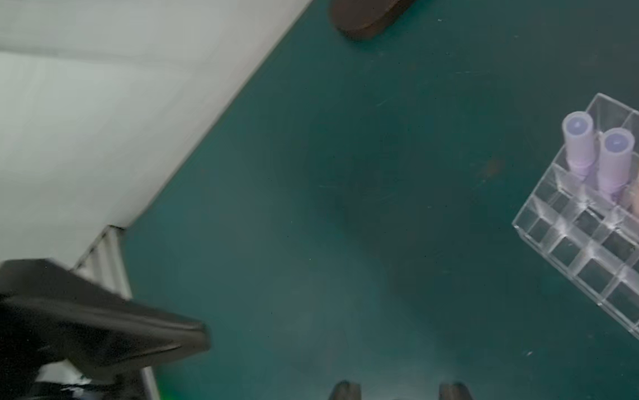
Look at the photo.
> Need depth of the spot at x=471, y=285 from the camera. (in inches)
~11.9 inches
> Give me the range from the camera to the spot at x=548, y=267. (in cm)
~27.0 centimetres
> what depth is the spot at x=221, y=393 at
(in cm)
~42.9 centimetres
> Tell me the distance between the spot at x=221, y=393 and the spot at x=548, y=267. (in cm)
~34.9 centimetres
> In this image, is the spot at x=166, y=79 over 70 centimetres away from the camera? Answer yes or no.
no
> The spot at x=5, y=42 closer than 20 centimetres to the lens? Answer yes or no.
no
